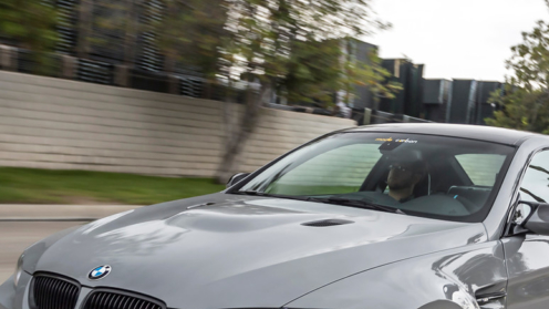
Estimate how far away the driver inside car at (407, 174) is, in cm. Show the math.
Opposite edges: (403, 146), (403, 202)
Physical size ≈ 27.9 cm
Size in the image = 202 - 146 = 56 px
Focal length ≈ 940 px
Distance from the camera = focal length · physical size / size in the image = 940 · 27.9 / 56 = 468.3 cm
